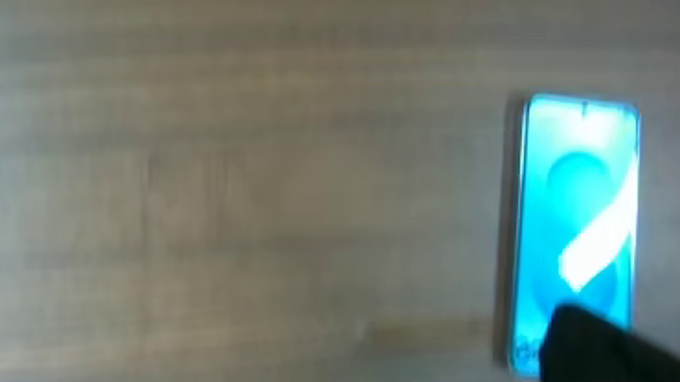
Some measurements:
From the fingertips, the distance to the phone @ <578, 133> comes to 11.2 inches.
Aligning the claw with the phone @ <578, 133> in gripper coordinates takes 6.8 inches to the right and 2.8 inches down.
